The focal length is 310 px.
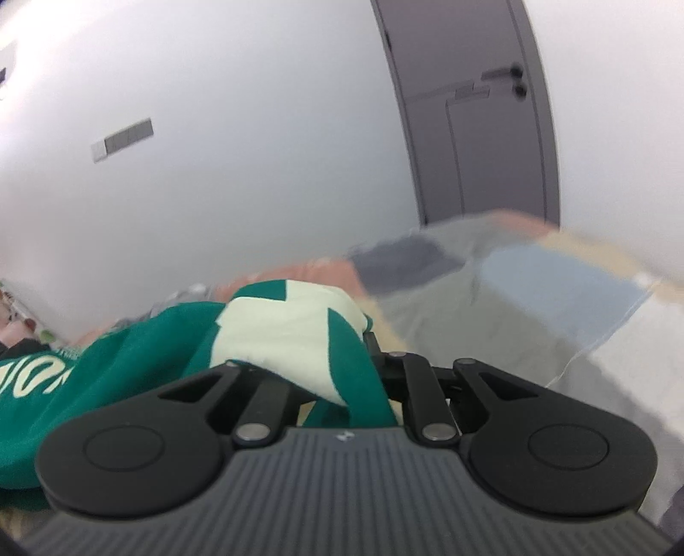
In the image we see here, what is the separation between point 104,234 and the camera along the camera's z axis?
125.3 cm

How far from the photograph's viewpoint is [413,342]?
347mm

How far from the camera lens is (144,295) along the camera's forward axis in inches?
55.40

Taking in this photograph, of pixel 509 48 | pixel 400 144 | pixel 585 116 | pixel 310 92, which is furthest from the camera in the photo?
pixel 400 144

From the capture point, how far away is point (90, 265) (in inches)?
49.21

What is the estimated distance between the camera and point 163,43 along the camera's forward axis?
1.12 meters

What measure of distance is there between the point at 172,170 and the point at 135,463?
1.59 meters

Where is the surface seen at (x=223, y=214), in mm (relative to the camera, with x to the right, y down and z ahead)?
(-597, -261, 1481)

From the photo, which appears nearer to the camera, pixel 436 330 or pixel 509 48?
pixel 436 330

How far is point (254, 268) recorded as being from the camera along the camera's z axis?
63.32 inches

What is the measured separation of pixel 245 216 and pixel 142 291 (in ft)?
2.22

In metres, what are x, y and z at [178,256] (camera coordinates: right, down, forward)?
(-0.830, -0.049, 1.439)

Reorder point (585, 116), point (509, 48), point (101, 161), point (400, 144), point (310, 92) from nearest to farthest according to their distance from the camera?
point (585, 116)
point (509, 48)
point (101, 161)
point (310, 92)
point (400, 144)

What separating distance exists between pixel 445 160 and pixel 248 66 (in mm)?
1128

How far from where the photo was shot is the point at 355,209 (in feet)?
5.72

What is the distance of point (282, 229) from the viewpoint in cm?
161.8

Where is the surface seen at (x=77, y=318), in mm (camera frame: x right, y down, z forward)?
(-1462, 286, 1264)

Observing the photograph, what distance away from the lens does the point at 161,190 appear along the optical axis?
1331mm

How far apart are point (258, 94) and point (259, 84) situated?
6.0 centimetres

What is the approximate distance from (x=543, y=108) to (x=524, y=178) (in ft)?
1.02

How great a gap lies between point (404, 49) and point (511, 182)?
929mm

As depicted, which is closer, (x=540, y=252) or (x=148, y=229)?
(x=540, y=252)
